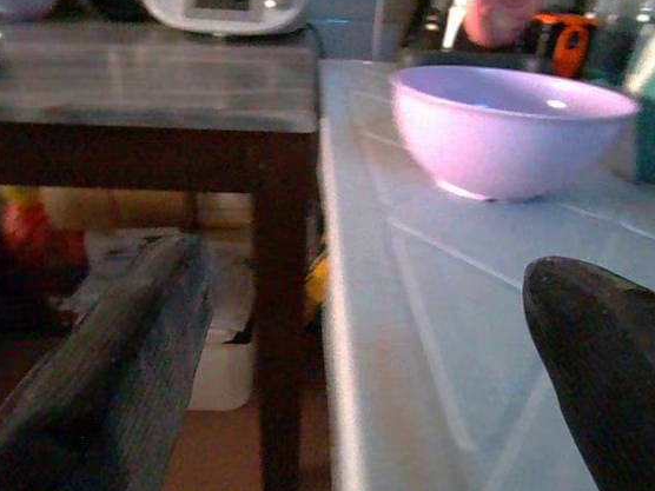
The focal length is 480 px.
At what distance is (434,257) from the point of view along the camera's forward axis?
231 mm

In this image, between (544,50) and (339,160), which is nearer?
(339,160)

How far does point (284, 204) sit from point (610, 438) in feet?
1.447

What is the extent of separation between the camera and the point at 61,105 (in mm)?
428

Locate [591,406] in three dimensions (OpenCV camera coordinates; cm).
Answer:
(4.2, 2.6, 7.6)

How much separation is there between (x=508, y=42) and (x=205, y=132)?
0.463 meters

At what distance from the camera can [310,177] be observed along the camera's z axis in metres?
0.477

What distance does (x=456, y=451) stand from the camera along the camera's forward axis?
13.7 cm

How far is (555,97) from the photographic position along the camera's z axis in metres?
0.325

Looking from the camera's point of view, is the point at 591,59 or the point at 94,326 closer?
the point at 94,326

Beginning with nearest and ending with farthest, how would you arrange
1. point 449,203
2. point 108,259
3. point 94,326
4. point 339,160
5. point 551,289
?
point 94,326
point 551,289
point 449,203
point 339,160
point 108,259

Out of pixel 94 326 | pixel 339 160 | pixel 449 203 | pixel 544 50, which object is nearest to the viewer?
pixel 94 326

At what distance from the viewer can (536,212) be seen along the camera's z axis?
10.92 inches

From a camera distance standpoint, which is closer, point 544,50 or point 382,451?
point 382,451

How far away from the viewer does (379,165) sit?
0.338m

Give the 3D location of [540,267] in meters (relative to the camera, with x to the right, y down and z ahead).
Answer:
(0.043, 0.005, 0.097)

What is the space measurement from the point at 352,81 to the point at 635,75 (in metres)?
0.326

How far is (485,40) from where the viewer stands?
658mm

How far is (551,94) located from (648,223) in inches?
4.33

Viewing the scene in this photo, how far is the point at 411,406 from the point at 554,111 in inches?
10.25

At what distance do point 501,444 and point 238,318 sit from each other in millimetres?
781

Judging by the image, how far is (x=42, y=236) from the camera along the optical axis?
1.051 meters

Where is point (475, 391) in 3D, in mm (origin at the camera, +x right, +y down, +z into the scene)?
(49, 48, 157)
